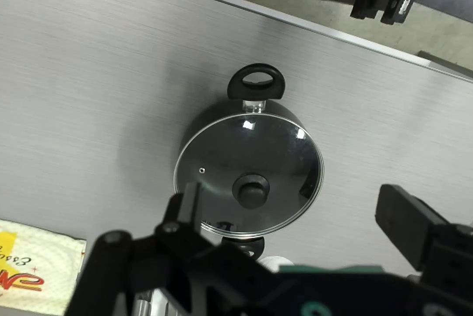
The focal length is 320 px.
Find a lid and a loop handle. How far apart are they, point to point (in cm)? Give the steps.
Lid: at (249, 160), depth: about 52.0 cm
Loop handle: at (241, 91), depth: about 46.9 cm
Offset across the image: about 10.2 cm
Depth offset = 52.0 - 46.9 = 5.1 cm
Distance = sqrt(offset across the image^2 + depth offset^2) = sqrt(10.2^2 + 5.1^2) = 11.4 cm
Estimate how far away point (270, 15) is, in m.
0.512
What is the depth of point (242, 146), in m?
0.506
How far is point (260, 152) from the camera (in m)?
0.512
